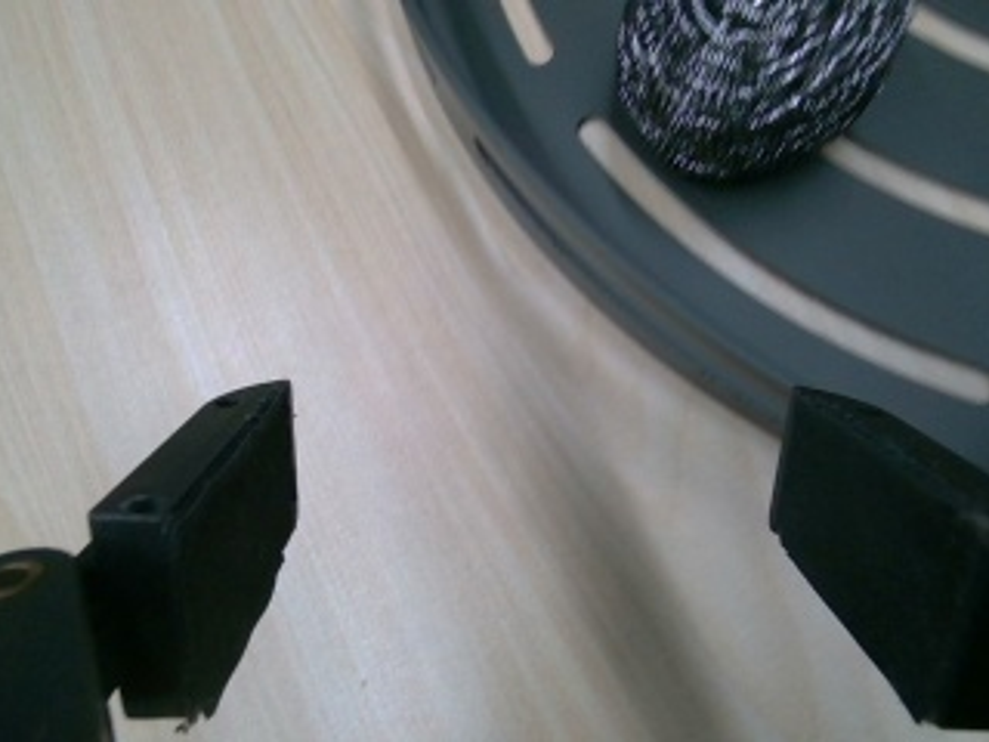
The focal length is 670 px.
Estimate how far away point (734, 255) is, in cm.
16.8
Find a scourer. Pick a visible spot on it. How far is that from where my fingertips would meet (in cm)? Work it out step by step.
Where the fingertips would meet: at (521, 409), depth: about 11.2 cm
Scourer: at (761, 75), depth: about 13.5 cm
Forward = object depth - fingertip depth = 13.5 - 11.2 = 2.3 cm
Right of the fingertips: about 5.0 cm
Down from the fingertips: about -6.6 cm
Distance = sqrt(forward^2 + right^2 + down^2) = sqrt(2.3^2 + 5.0^2 + (-6.6)^2) = 8.6 cm
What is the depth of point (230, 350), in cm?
18.5
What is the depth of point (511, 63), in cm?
18.5
